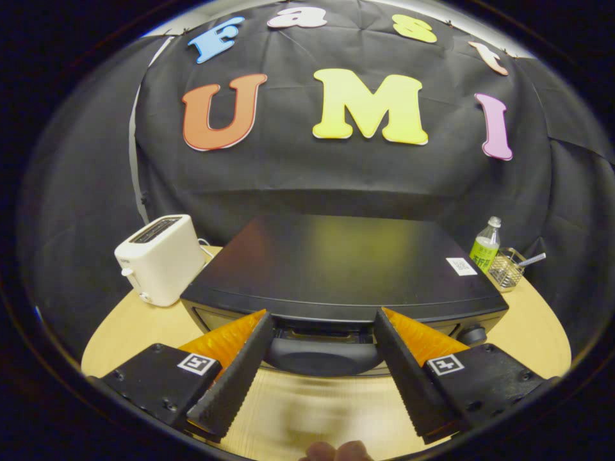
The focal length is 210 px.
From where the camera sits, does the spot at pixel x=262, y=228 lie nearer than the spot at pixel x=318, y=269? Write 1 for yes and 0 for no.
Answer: 0
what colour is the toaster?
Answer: white
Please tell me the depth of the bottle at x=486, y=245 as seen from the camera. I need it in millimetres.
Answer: 283 mm
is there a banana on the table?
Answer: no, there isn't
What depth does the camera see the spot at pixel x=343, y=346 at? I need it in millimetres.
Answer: 112 mm
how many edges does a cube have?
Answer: twelve
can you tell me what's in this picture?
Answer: a gripper with orange and black fingers reaches toward a black box-shaped appliance on a wooden table, with a toaster, a bottle and a small wire basket beside it and colourful letters on a black curtain behind.
